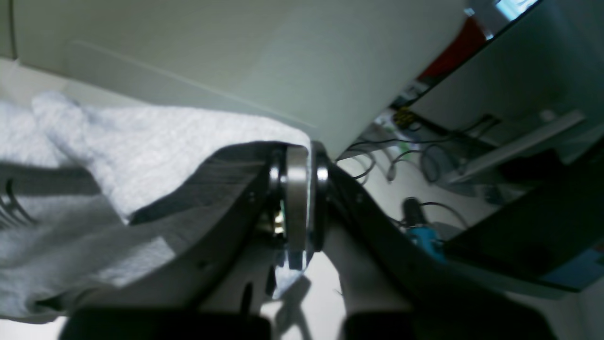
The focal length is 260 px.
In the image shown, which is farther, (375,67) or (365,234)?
(375,67)

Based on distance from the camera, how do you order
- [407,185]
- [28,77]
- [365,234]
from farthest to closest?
1. [407,185]
2. [28,77]
3. [365,234]

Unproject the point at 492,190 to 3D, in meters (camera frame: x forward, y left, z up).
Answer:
(1.201, -0.888, -0.091)

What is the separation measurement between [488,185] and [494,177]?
135mm

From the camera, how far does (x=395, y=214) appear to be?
0.766 meters

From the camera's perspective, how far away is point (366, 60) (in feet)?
1.685

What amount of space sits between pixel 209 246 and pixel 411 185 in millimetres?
926

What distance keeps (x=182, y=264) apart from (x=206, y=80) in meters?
0.540

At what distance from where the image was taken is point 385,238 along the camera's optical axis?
0.066m

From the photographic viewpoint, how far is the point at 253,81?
1.758ft

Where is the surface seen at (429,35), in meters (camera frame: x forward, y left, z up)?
(0.475, -0.234, 0.250)

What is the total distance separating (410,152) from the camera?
3.338ft

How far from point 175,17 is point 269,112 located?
24.7 cm

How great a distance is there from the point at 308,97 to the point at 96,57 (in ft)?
1.360

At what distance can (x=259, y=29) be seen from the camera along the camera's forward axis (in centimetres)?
46.2

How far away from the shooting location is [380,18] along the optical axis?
46.2cm

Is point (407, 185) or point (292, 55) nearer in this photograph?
point (292, 55)

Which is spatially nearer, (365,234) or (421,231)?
(365,234)

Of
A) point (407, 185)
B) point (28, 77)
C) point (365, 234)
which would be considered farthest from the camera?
point (407, 185)

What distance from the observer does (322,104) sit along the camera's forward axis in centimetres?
58.4

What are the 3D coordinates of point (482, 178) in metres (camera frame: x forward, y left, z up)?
(1.216, -0.853, -0.039)

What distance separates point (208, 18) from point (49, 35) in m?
0.290

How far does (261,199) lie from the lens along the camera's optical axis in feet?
0.267
